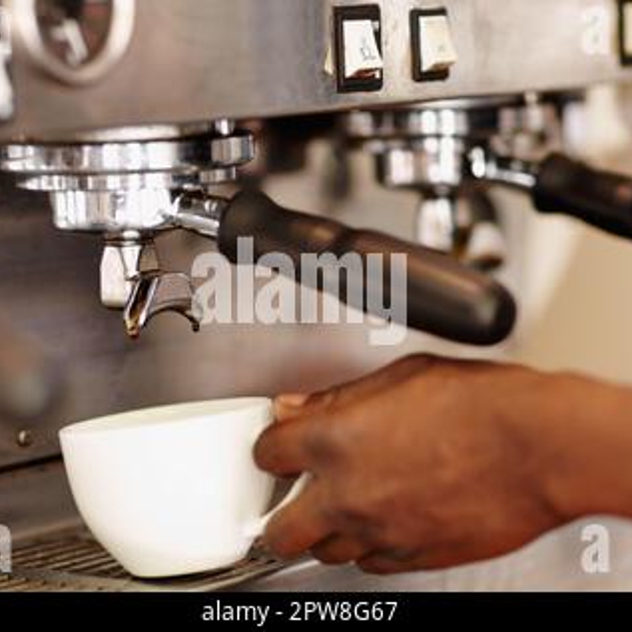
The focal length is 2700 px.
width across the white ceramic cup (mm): 96
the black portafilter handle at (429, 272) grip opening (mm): 30
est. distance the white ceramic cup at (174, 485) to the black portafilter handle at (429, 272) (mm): 137
